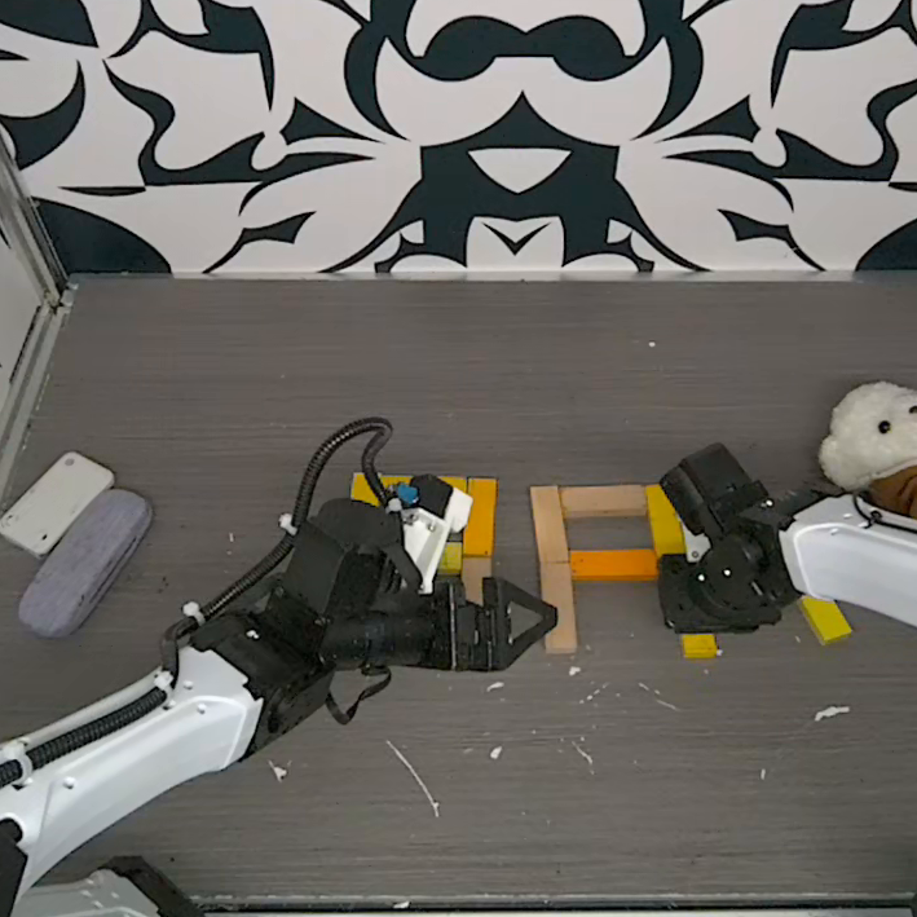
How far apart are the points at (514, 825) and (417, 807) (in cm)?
8.4
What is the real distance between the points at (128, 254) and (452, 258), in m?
0.41
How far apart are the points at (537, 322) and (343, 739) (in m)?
0.57
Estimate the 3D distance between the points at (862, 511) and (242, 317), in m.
0.82
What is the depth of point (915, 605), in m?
0.58
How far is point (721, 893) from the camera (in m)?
0.80
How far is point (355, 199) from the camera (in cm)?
118.6
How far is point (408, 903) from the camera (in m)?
0.81
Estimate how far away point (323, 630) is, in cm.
64.8
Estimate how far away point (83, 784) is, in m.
0.49
